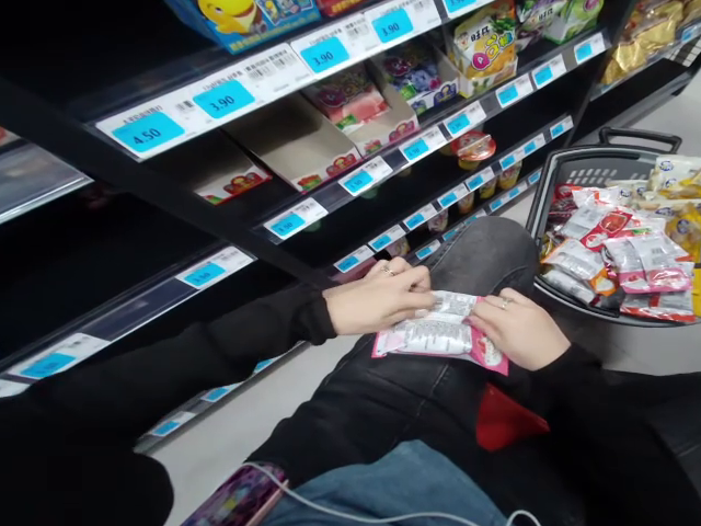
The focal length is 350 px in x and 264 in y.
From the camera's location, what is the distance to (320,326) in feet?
1.070

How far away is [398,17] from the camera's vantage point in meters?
0.324

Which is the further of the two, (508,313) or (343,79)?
(343,79)

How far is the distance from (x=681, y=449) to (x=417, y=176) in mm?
721

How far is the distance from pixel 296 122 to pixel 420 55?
0.761ft

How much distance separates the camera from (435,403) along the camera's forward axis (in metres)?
0.342

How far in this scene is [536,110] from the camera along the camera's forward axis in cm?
64.0

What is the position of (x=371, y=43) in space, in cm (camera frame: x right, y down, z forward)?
(2.0, -27.4, 33.1)

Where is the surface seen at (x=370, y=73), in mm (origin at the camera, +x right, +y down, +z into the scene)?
(28, -345, 484)

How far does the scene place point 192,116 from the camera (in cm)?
32.9

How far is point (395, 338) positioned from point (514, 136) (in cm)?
65.6

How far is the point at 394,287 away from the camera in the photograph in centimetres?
34.1

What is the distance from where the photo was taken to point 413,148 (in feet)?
1.697

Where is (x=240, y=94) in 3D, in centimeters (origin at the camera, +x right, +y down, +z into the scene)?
(-8.7, -18.7, 32.8)

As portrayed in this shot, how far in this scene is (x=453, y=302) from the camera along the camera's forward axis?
357 mm

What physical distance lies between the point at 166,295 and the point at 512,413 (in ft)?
1.582

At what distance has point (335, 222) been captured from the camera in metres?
0.772

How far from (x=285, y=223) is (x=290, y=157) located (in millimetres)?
129

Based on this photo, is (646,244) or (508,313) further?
(646,244)

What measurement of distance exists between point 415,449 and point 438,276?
0.216 metres
